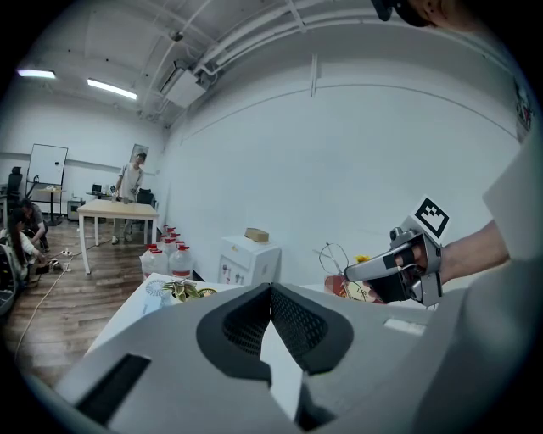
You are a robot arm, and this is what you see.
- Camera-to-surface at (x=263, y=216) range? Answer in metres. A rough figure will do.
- 1.00 m
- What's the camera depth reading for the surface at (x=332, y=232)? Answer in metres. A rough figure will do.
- 0.73 m
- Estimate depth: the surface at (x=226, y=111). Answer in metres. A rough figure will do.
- 1.44 m
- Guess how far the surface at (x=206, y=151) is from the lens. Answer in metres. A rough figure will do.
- 1.58 m
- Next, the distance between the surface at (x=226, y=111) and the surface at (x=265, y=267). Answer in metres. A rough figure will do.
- 2.02 m
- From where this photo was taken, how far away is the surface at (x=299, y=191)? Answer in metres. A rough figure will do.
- 0.86 m
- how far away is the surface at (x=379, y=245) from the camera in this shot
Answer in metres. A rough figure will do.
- 0.58 m
